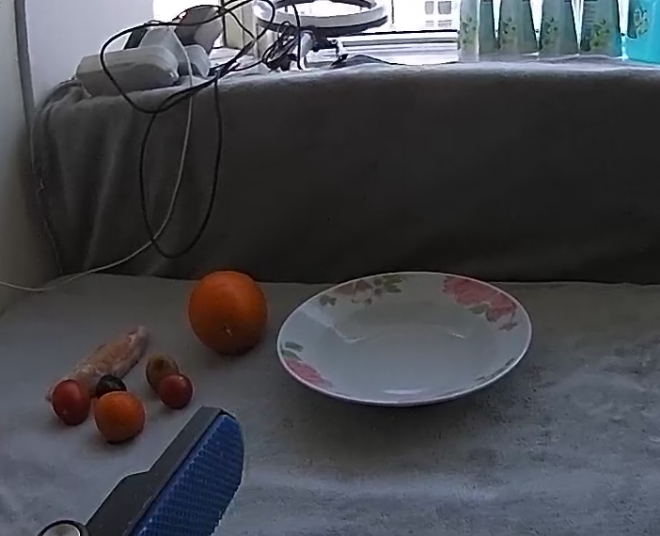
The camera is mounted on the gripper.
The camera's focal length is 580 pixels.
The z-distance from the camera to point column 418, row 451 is 328 mm.
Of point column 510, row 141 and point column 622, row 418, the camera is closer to point column 622, row 418.
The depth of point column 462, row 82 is 474 mm.
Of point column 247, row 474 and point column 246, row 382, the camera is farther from point column 246, row 382.
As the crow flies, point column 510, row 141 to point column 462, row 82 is 68 mm.
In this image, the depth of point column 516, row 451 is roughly 312 mm.
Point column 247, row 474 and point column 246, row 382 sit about 99 mm from each other.
